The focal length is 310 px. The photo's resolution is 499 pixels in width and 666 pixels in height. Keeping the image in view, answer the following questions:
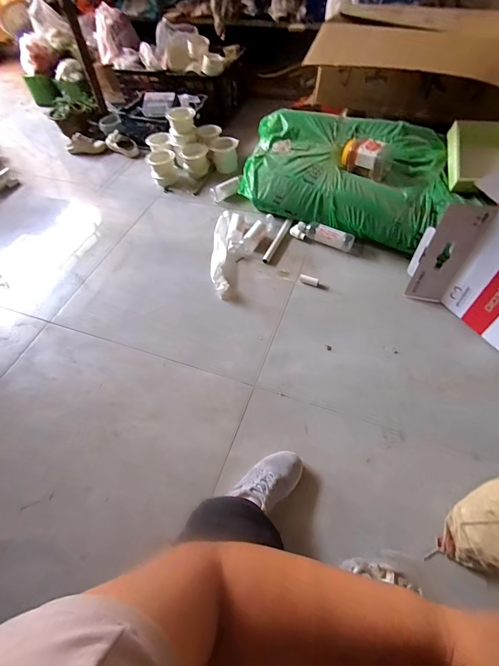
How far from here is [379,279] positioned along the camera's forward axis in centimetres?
116.4

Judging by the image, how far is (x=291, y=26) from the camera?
6.002 feet

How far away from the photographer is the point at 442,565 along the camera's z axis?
66.8 cm

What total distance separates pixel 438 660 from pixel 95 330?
3.794 ft

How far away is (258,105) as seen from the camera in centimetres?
207.3

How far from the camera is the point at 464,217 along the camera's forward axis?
86.3 centimetres

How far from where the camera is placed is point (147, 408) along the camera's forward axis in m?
0.913

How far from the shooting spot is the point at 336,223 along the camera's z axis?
4.103 feet

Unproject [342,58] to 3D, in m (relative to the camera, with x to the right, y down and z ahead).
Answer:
(0.322, -0.952, 1.089)

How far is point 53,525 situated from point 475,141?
174.1 centimetres

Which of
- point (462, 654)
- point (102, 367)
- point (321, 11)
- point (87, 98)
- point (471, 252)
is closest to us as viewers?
point (462, 654)

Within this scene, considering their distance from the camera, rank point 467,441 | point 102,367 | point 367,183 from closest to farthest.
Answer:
point 467,441
point 102,367
point 367,183

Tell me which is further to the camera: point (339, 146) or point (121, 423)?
point (339, 146)

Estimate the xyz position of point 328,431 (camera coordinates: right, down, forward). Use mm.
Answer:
(203, 253, 804)

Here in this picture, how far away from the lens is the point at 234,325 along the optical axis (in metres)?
1.079

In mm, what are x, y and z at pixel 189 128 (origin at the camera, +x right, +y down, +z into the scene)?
(-309, -1054, 1616)

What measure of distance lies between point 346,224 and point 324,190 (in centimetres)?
15.7

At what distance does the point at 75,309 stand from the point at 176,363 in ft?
1.653

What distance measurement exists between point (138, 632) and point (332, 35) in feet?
5.151

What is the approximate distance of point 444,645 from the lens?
0.228 metres

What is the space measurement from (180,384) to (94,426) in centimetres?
26.6

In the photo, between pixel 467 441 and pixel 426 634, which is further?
pixel 467 441

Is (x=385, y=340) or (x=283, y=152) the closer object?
(x=385, y=340)
